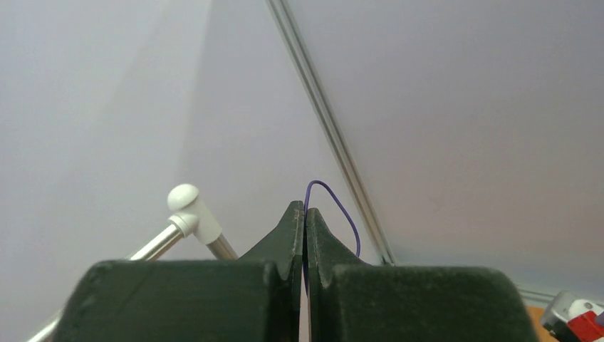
Q1. What's the depth of the point at x=29, y=190 in this frame (cm)? Leave out the unit.
A1. 37.3

Q2. What's the depth of the point at x=540, y=260 in this frame (cm)? Leave out the unit.
A2. 64.0

Q3. What's the depth of the point at x=402, y=202 in this frame (cm)? Leave out the unit.
A3. 77.5

Q4. What's the depth of the point at x=338, y=45 in this frame (cm)? Leave out the unit.
A4. 64.5

Q5. What's the depth of the point at x=344, y=231 in this frame (cm)? Leave out the unit.
A5. 80.5

Q6. What's the depth of the point at x=466, y=240 in this frame (cm)? Leave out the unit.
A6. 72.4

Q7. What's the distance from my viewpoint to the point at x=344, y=71 (cm)? Leave out the unit.
A7. 67.0

